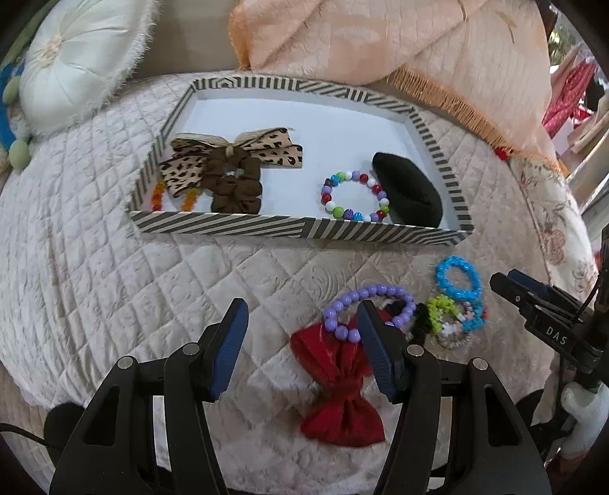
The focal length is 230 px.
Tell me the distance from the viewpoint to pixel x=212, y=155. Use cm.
About 19.4 centimeters.

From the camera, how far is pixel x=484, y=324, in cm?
Its depth is about 19.0 centimeters.

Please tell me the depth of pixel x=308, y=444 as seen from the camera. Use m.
I'd estimate 0.129 meters.

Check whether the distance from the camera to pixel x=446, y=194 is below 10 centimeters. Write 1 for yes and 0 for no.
0

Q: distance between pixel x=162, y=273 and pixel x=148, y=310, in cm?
I'd say 3.2 centimeters.

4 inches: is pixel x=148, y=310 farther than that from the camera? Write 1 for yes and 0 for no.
1

